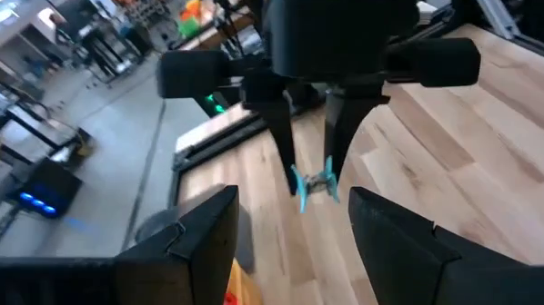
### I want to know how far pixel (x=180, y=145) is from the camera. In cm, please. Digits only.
87.2

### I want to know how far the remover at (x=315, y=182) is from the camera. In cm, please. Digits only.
19.7

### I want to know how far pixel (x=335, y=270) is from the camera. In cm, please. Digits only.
40.7

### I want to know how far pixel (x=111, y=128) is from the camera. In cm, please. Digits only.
399.1

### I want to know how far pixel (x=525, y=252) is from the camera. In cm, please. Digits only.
31.8

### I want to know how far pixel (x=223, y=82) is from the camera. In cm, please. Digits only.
18.2

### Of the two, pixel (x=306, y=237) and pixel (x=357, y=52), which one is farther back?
pixel (x=306, y=237)

